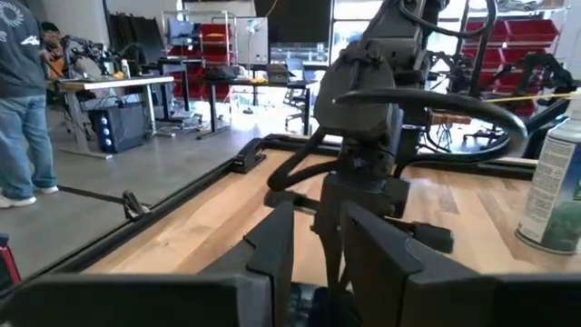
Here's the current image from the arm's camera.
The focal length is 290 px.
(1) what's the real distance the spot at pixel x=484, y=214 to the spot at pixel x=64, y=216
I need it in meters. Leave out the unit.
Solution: 2.792
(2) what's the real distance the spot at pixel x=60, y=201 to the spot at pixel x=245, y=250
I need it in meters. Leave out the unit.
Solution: 3.202
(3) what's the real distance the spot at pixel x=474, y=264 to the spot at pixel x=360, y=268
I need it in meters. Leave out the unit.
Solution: 0.370
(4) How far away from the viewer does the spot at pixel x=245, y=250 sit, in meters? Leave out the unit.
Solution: 0.068
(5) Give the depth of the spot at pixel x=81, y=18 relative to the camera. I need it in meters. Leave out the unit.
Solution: 4.196
